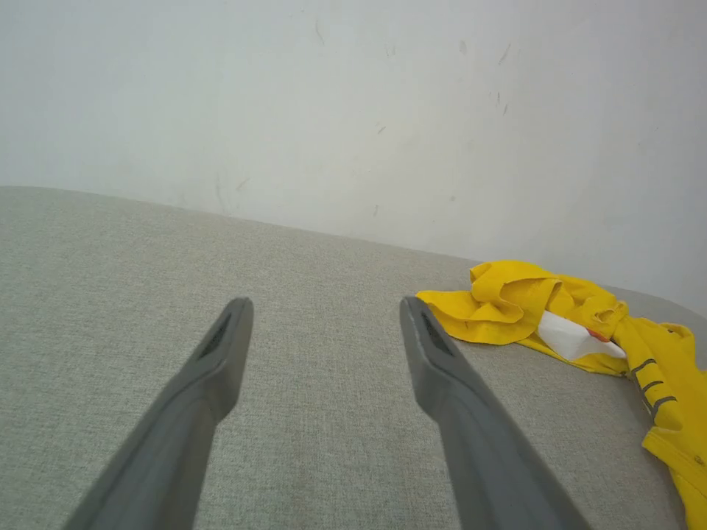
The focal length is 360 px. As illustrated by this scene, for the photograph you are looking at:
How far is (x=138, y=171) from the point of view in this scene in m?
0.540

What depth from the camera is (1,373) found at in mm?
187

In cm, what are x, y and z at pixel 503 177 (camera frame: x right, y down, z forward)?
(24.4, -14.3, 59.9)

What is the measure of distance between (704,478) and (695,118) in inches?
24.09

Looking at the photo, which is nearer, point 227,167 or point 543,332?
point 543,332

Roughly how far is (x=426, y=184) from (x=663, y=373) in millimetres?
403

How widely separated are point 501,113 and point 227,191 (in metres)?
0.439

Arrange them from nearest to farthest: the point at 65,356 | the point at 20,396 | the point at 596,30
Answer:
the point at 20,396 < the point at 65,356 < the point at 596,30

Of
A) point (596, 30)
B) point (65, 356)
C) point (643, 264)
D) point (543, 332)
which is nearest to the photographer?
point (65, 356)

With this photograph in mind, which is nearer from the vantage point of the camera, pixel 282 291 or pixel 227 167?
pixel 282 291

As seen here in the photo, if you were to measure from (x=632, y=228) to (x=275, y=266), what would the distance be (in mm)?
678

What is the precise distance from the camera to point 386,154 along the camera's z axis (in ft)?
1.842

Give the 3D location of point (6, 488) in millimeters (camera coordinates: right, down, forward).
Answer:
(-155, 100, 148)

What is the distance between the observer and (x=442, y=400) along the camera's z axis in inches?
3.01

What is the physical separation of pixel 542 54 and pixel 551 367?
1.454ft

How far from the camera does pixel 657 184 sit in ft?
2.065

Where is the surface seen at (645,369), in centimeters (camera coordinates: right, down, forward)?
(21.8, 7.9, 27.4)

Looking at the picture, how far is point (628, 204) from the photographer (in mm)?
646

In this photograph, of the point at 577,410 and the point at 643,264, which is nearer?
the point at 577,410

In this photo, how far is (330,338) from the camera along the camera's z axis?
27.0 cm

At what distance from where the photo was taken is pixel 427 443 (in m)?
0.219

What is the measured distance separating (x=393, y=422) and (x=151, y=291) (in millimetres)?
200

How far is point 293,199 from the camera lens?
0.586 m
